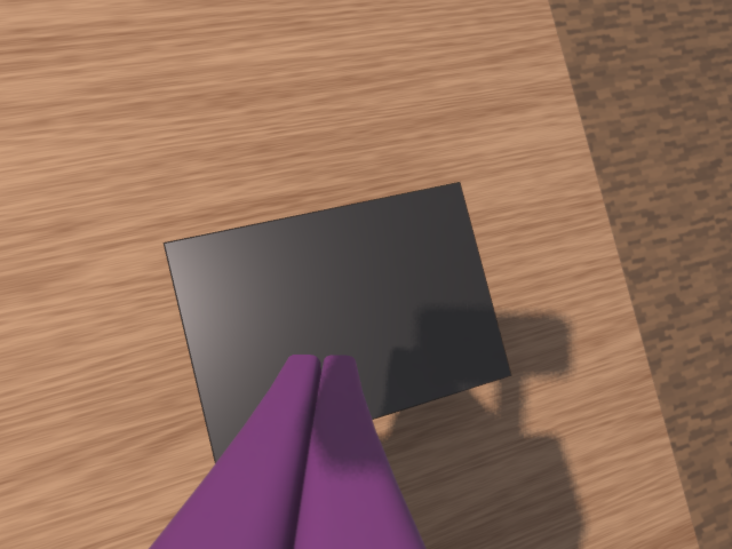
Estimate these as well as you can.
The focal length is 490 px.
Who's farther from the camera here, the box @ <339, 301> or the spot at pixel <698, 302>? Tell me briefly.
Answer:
The spot at pixel <698, 302>.
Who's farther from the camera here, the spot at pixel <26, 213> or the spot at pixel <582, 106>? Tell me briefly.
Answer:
The spot at pixel <582, 106>.
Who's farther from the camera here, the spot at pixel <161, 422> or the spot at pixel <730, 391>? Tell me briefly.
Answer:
The spot at pixel <730, 391>.
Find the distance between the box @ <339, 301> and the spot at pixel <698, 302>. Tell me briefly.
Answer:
About 50.7 inches.
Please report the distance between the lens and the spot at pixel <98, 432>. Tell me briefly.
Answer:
Looks like 9.1 inches.
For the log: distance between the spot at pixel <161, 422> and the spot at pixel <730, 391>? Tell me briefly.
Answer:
Around 54.8 inches, point to point.
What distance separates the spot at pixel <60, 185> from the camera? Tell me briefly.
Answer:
The spot at pixel <60, 185> sits about 9.4 inches away.
